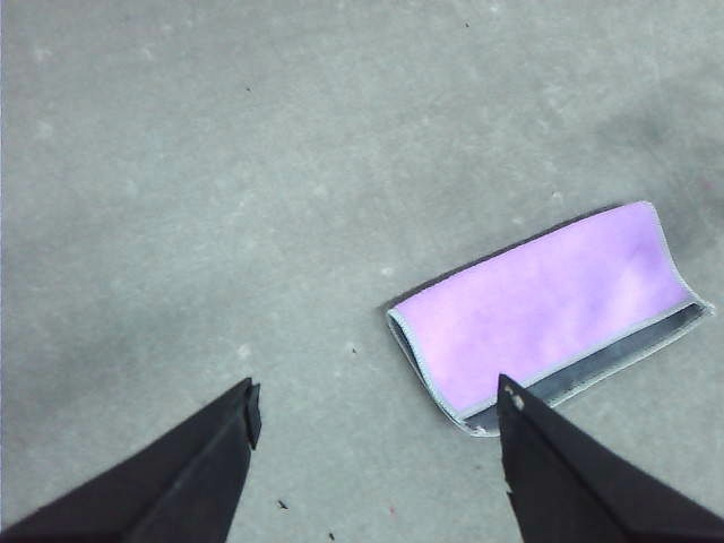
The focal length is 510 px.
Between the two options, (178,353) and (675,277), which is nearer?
(178,353)

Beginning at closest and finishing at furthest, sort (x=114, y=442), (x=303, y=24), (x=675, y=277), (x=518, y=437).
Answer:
1. (x=518, y=437)
2. (x=114, y=442)
3. (x=675, y=277)
4. (x=303, y=24)

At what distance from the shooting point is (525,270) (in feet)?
1.377

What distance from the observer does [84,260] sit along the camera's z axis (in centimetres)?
37.8

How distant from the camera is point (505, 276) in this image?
414 mm

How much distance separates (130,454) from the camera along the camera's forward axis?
0.341 metres

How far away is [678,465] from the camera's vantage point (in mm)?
404

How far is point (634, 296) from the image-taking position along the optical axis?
0.435 meters

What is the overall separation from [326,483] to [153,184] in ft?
0.858

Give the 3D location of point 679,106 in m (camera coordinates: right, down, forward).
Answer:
(0.310, -0.168, 0.529)

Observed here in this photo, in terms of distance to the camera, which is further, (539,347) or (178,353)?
(539,347)

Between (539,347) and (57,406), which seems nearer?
(57,406)

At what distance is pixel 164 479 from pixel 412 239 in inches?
14.01

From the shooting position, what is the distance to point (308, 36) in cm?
48.0

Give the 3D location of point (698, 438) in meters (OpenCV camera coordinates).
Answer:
(0.259, 0.135, 0.415)

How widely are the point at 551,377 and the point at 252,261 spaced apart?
0.818 ft

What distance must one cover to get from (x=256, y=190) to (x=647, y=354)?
0.349 meters

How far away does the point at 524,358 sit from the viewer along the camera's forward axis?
399 millimetres

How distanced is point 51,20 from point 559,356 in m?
0.509

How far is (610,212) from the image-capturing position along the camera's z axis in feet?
1.481

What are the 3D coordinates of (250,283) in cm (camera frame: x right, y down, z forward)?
(-9.7, 1.0, 39.3)

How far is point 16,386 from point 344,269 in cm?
23.7

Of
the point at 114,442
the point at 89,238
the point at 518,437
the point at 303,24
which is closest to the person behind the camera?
the point at 518,437
